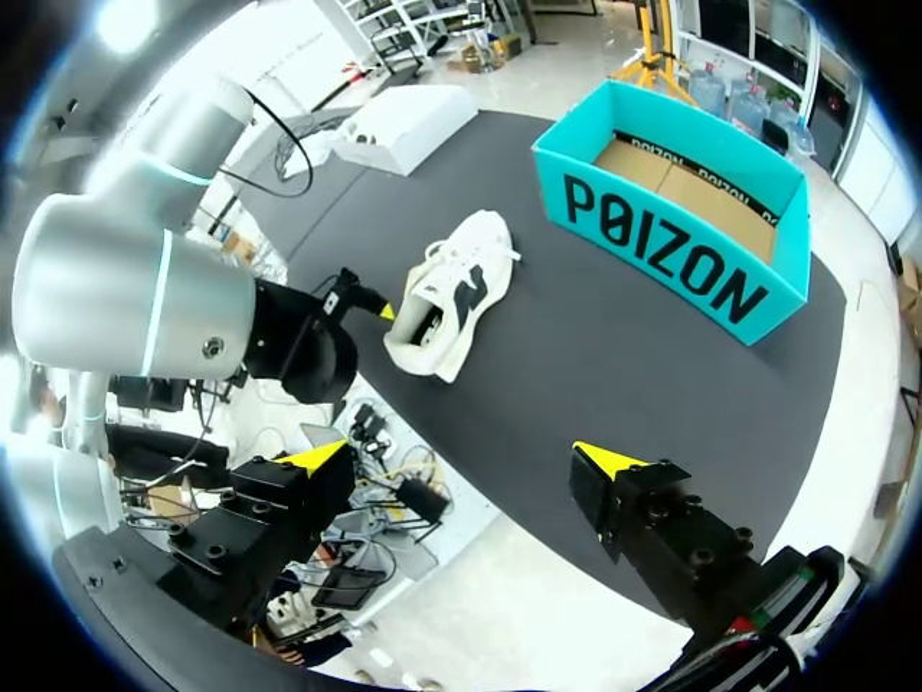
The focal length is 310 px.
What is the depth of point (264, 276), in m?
1.996
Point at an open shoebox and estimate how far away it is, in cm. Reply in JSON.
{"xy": [677, 216], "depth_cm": 26.1}
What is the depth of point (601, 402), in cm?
37.1
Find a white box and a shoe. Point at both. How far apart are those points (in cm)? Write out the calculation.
White box: at (402, 123), depth ~ 69.3 cm
Shoe: at (453, 287), depth ~ 39.6 cm
Gap in the image plane ~ 56.6 cm
Depth gap = 69.3 - 39.6 = 29.7 cm
Total distance = sqrt(gap in the image plane**2 + depth gap**2) = sqrt(56.6**2 + 29.7**2) = 63.9 cm
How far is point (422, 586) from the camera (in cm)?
100.0
